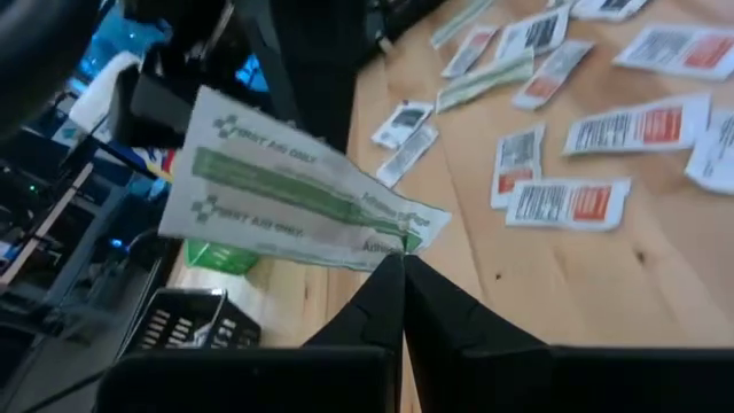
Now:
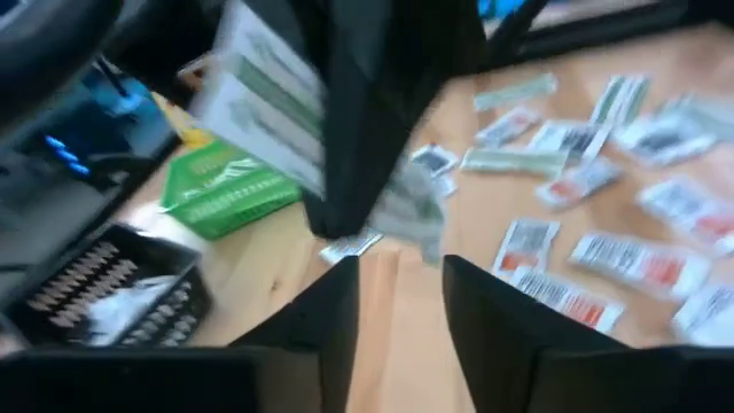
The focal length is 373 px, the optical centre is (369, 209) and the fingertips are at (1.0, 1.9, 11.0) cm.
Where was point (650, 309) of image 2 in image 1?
[659, 170]
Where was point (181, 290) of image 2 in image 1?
[224, 328]
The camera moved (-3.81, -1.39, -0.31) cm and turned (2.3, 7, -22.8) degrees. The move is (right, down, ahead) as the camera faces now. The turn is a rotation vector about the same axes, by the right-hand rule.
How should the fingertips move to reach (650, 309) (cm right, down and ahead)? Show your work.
Same point in image 1: (659, 170)
Lens distortion: small
With the camera's turn undone = (659, 170) rotated by (-2.3, -7, 22.8) degrees = (584, 285)
Parallax in x = 584 - 650 = -66 px
Pixels from centre = 584 - 369 = 215 px
Depth = (focal length * move right - pixels from centre * move ahead) / parallax = (373 * (-3.81) - 215 * (-0.31)) / (-66) = (-1421.13 - (-66.65)) / (-66) = -1354.48 / (-66) = 20.5 cm
Right of the camera: about 15.7 cm
Down from the camera: about 5.5 cm
From the fingertips = (right, down, depth) - fingertips = (15.7, 5.5, 20.5) - (1.0, 1.9, 11.0) = (14.7, 3.6, 9.5) cm
Between the fingers? no
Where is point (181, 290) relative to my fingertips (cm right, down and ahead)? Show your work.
Same point in image 1: (224, 328)
Lens distortion: small
With the camera's turn undone = (224, 328) rotated by (-2.3, -7, 22.8) degrees = (126, 272)
Parallax in x = 126 - 181 = -55 px
Pixels from centre = 126 - 369 = -243 px
Depth = (focal length * move right - pixels from centre * move ahead) / parallax = (373 * (-3.81) - (-243) * (-0.31)) / (-55) = (-1421.13 - 75.33) / (-55) = -1496.46 / (-55) = 27.2 cm
Right of the camera: about -13.8 cm
Down from the camera: about 6.0 cm
From the fingertips = (right, down, depth) - fingertips = (-13.8, 6.0, 27.2) - (1.0, 1.9, 11.0) = (-14.8, 4.1, 16.2) cm
Between the fingers? no
